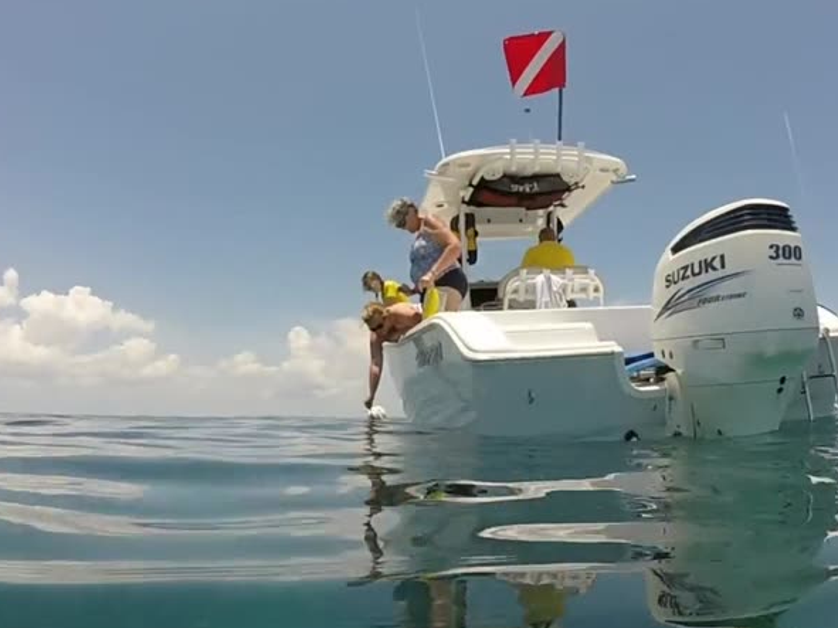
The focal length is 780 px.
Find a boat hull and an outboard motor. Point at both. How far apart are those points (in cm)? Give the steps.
Boat hull: pixel (563, 376), depth ≈ 415.5 cm
Outboard motor: pixel (733, 319), depth ≈ 382.0 cm
Difference in the image plane ≈ 84.9 cm
Depth difference = 415.5 − 382.0 = 33.5 cm
Straight-line distance = √(difference in the image plane² + depth difference²) = √(84.9² + 33.5²) = 91.3 cm
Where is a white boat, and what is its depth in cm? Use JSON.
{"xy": [596, 350], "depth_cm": 410.5}
